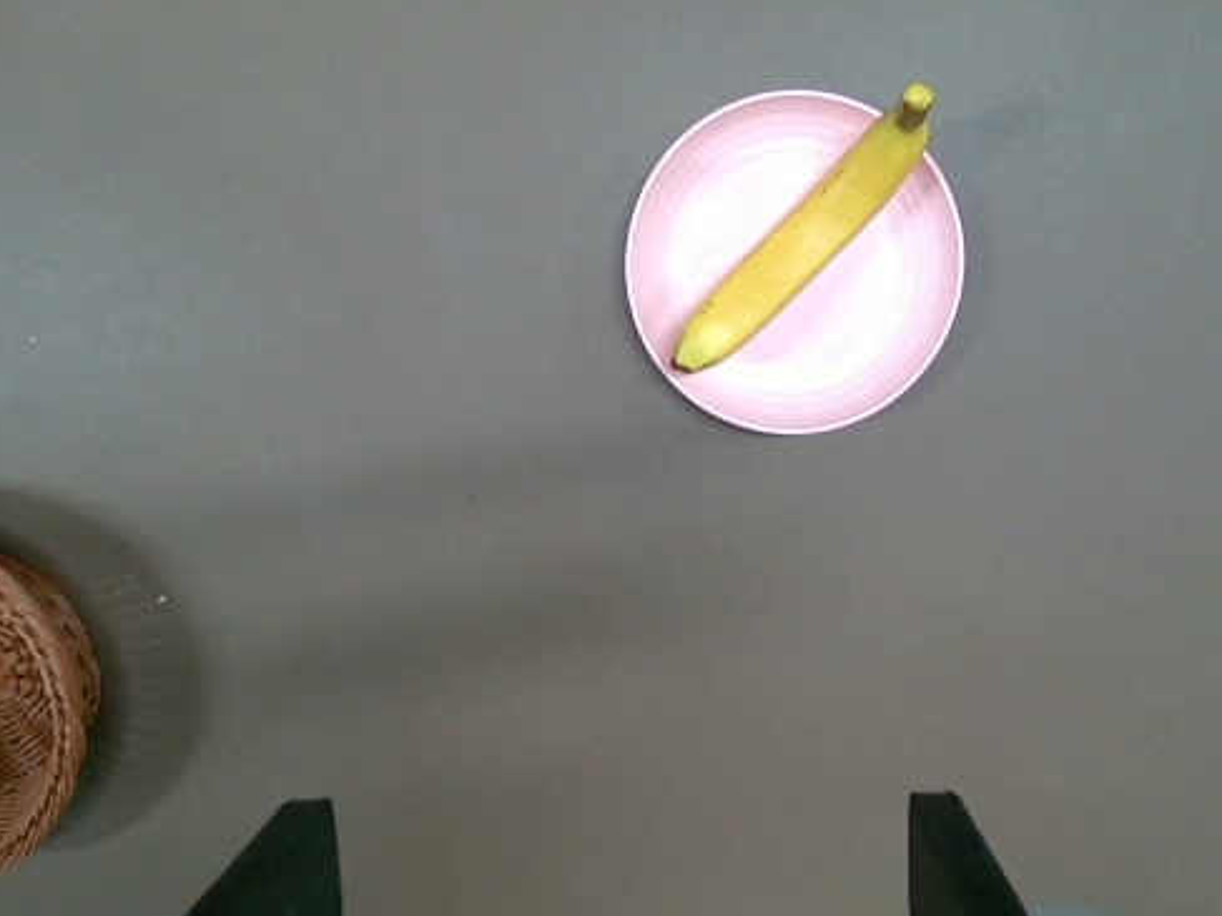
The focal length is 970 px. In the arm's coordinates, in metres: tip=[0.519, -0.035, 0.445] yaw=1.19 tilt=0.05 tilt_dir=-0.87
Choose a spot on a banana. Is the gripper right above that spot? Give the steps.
Banana: pixel (806, 242)
Where the gripper would land: (682, 436)
Gap right in the image ≈ 0.070 m
Gap up in the image ≈ 0.115 m
Image right, in the arm's axes = (cos(yaw), sin(yaw)) = (cos(1.19), sin(1.19)) = (0.372, 0.928)
Image up, in the arm's axes = (-sin(yaw), cos(yaw)) = (-0.928, 0.372)
Move = gap right × image right + gap up × image up = 0.070 × (0.372, 0.928) + 0.115 × (-0.928, 0.372) = (-0.081, 0.108) m
New position = tip + move = (0.519, -0.035) + (-0.081, 0.108) = (0.438, 0.073) m
Length of the move = √((-0.081)² + 0.108²) = 0.135 m
Lined up (within 0.02 m)? 0.135 ≥ 0.02, so no
